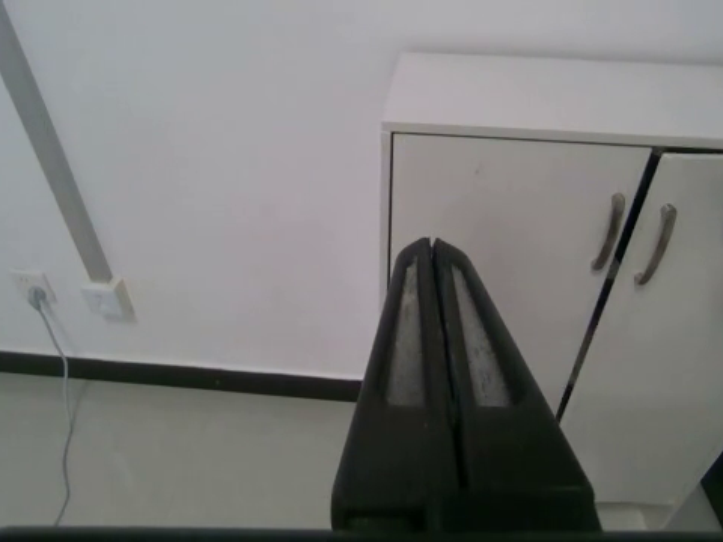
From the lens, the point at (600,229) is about 21.3 inches away.
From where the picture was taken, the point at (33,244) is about 41.1 inches away.
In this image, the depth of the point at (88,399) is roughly 48.6 inches.
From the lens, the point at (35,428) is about 46.6 inches away.
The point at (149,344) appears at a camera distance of 46.8 inches.
